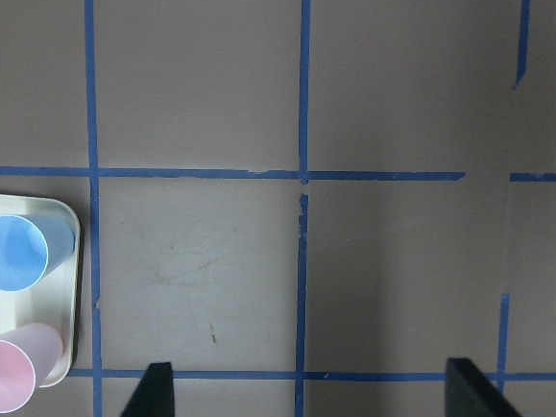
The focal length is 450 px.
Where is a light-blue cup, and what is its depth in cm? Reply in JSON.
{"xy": [16, 249], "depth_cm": 48.9}
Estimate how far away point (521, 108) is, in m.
0.505
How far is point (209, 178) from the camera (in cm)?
51.1
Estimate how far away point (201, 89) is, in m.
0.501
